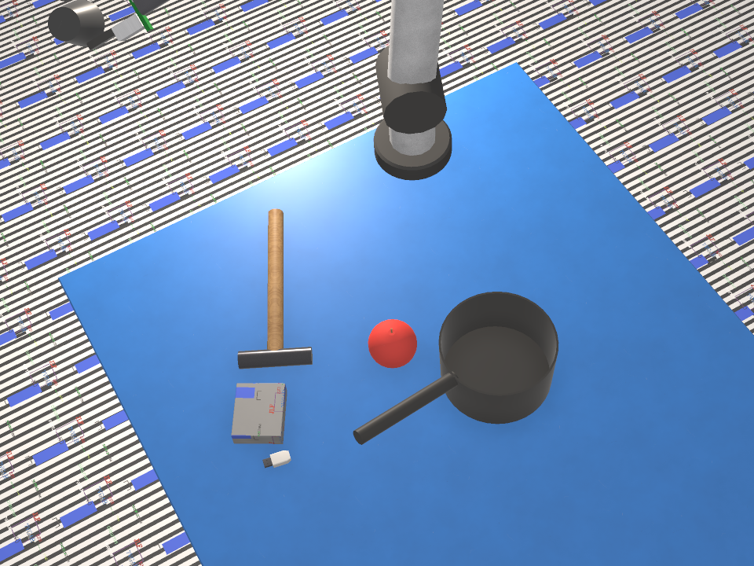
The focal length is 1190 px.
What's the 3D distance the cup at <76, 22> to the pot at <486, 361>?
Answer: 0.76 m.
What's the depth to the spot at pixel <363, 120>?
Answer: 2.92 m.
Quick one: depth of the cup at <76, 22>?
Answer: 1.64 m.
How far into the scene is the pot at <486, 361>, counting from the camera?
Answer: 1.78 m.
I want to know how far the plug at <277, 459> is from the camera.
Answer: 1.71 m.
